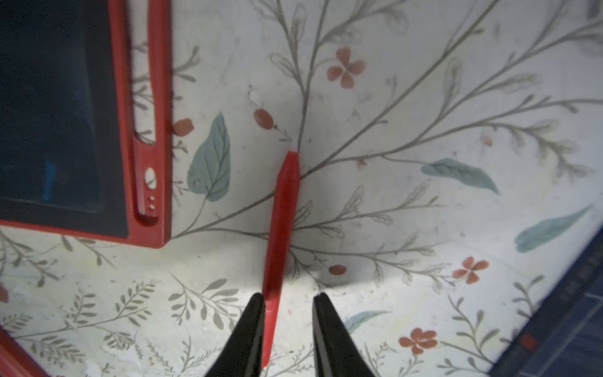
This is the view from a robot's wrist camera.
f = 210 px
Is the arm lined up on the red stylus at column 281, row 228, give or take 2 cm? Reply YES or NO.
NO
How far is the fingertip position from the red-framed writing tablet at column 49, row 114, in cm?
About 11.7 cm
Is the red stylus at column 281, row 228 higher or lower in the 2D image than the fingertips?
Higher
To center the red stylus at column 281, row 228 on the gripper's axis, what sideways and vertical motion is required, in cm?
Left: 0.5 cm, then up: 3.3 cm
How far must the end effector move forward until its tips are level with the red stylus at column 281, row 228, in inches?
About 0.3 in
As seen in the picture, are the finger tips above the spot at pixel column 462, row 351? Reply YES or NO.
YES
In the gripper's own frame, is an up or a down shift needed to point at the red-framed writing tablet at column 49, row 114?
Up
